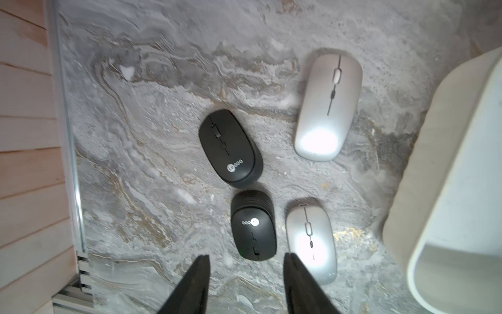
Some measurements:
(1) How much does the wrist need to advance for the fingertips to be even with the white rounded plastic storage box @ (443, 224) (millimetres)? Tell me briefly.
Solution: 93 mm more.
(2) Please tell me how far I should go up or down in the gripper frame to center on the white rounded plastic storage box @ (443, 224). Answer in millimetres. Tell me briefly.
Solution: You'd move 70 mm down.
